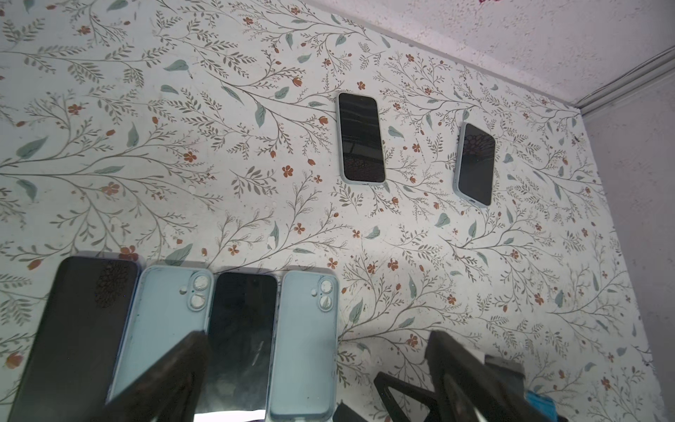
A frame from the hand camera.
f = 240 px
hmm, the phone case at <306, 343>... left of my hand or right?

left

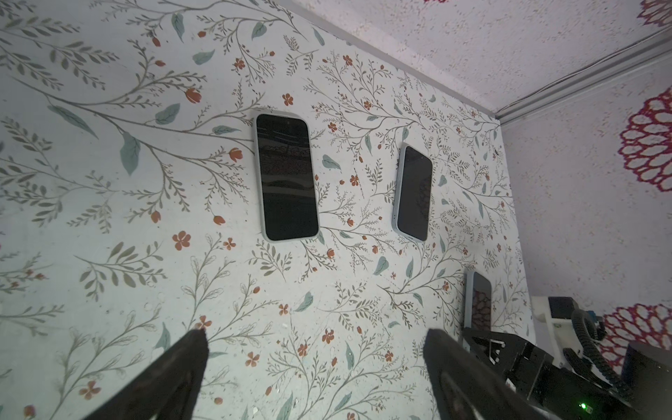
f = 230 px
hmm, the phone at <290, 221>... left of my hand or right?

left

